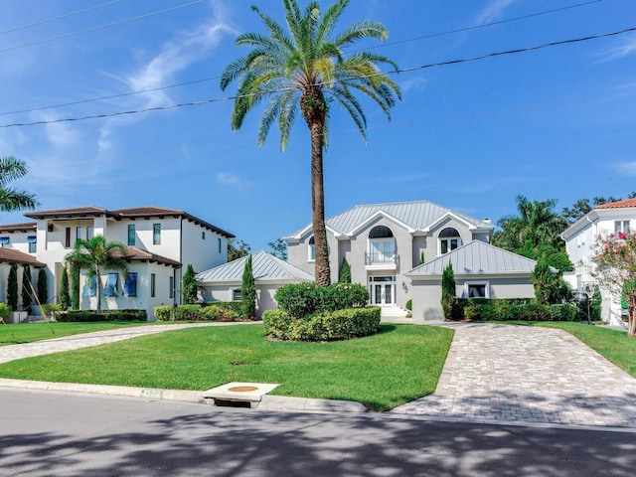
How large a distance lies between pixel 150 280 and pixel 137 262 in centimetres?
150

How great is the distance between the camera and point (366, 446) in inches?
265

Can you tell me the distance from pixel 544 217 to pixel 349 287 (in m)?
47.0

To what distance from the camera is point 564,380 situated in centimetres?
1245

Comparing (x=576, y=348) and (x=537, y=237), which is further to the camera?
(x=537, y=237)

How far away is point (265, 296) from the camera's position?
117ft

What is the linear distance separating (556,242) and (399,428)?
179 feet

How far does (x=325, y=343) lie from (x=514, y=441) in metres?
10.8

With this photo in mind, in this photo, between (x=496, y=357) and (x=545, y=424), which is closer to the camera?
(x=545, y=424)

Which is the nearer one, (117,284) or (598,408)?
(598,408)

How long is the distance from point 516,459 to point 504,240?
201 ft

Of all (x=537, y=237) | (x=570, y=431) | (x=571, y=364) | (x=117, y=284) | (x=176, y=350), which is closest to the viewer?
(x=570, y=431)

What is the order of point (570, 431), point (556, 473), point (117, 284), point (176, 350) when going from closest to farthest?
point (556, 473)
point (570, 431)
point (176, 350)
point (117, 284)

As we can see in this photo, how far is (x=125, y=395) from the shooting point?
11336mm

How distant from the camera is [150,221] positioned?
133 ft

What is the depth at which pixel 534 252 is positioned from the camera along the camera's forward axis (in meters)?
48.7

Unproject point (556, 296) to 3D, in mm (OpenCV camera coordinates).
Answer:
(12411, 3031, 28250)

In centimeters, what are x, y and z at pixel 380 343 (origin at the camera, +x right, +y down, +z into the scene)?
(196, 330, 1706)

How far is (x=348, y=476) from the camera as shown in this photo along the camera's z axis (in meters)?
5.55

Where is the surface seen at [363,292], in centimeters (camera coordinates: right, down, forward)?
(163, 195, 1955)

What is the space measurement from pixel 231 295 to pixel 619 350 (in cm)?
2561

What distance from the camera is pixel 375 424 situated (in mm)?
8195

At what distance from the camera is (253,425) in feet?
26.6
